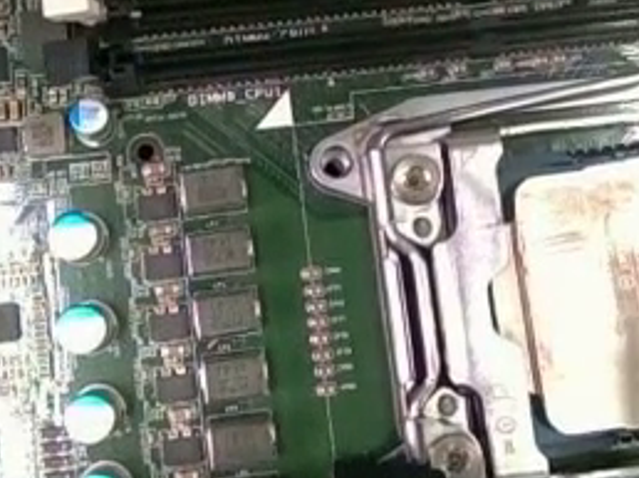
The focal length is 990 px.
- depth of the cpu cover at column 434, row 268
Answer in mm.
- It's about 166 mm away.
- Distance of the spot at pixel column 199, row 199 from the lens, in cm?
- Estimated at 16.3 cm.
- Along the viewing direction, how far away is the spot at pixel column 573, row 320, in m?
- The camera is 0.164 m from the spot at pixel column 573, row 320.
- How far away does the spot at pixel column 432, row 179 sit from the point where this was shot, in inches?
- Close to 6.5 in.
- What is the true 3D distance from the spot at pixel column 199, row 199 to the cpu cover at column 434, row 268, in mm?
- I get 41 mm.
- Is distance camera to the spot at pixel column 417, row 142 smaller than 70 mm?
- nope
